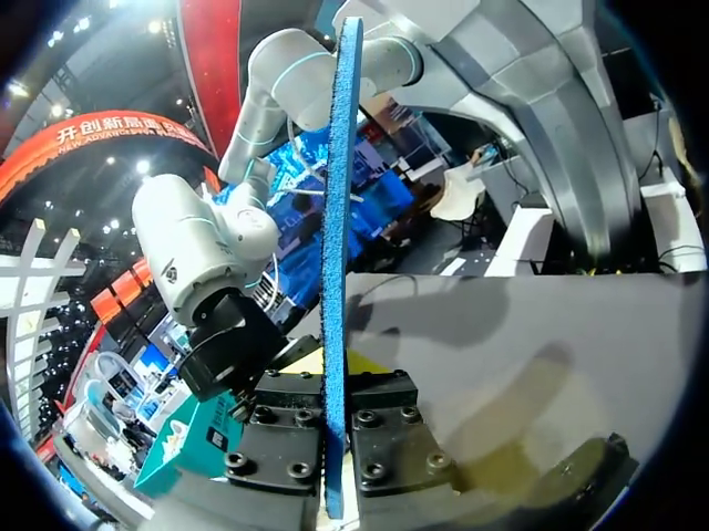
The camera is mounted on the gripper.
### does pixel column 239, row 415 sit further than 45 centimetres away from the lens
no

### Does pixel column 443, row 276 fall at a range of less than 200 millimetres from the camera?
no

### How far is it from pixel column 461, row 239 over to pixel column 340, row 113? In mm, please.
2395

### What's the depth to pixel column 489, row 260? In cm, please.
158.4

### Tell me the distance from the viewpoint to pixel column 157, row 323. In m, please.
4.912

